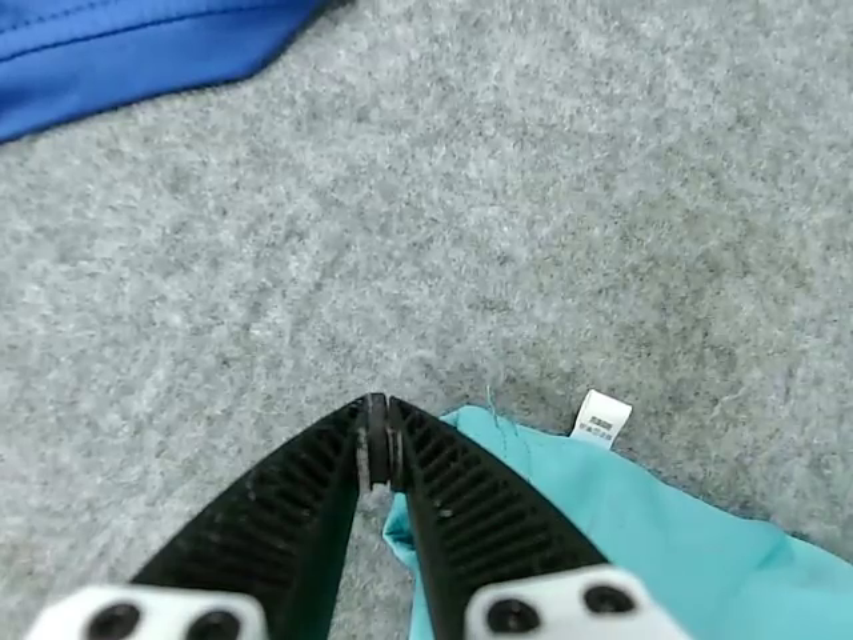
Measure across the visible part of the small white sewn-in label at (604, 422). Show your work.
Actual size ≈ 1.3 cm
Opposite edges: (579, 412), (620, 429)
Apparent size = √((620 − 579)² + (429 − 412)²) = 44 px
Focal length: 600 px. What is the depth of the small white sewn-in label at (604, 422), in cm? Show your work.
Distance = focal length × actual size / apparent size = 600 × 1.3 / 44 = 17.7 cm
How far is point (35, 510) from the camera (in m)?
0.15
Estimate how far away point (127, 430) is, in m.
0.16
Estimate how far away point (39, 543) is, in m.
0.15
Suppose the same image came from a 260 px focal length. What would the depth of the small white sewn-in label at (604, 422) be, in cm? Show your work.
Distance = focal length × actual size / apparent size = 260 × 1.3 / 44 = 7.7 cm
